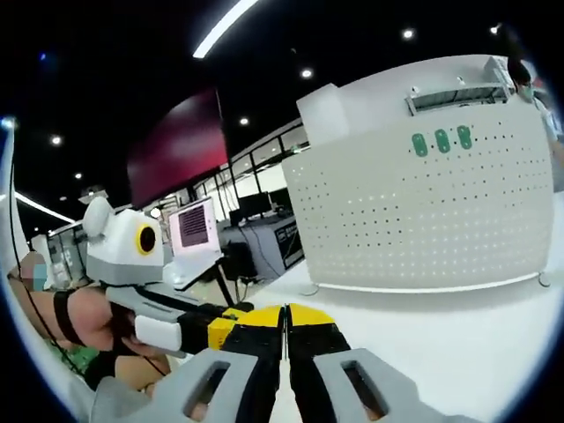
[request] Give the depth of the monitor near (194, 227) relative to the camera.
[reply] About 29.2 inches.
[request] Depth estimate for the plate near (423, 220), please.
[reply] About 11.6 inches.
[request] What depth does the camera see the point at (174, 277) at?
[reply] Approximately 22.5 inches.
